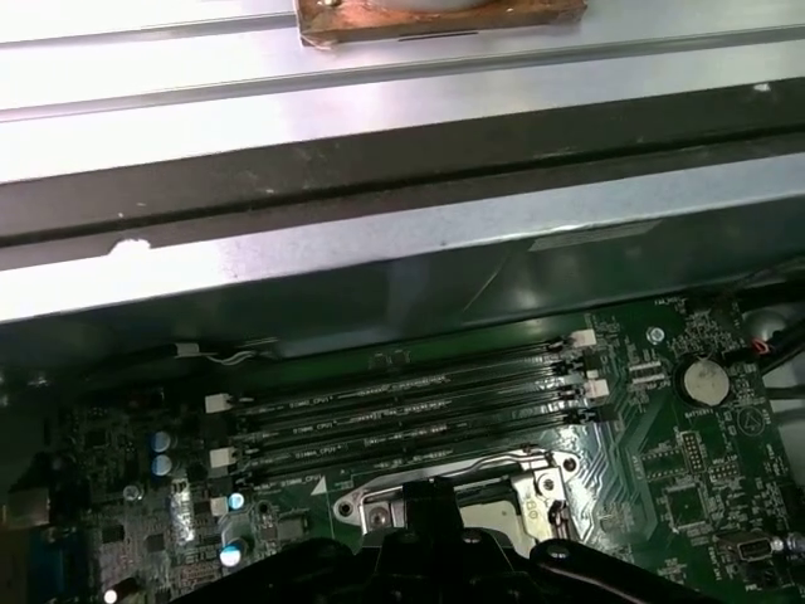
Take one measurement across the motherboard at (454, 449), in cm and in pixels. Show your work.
True size ≈ 30.3 cm
Endpoints: (59, 451), (782, 449)
Size in the image = sqrt((782 - 59)^2 + (451 - 449)^2) = 723 px
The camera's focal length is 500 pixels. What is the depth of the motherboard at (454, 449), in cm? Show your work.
Distance from the camera = focal length * true size / size in the image = 500 * 30.3 / 723 = 21.0 cm
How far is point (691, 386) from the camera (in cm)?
21.2
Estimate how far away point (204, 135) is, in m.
0.252
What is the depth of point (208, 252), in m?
0.066
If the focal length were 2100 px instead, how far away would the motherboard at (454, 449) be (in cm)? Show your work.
Distance from the camera = focal length * true size / size in the image = 2100 * 30.3 / 723 = 88.0 cm
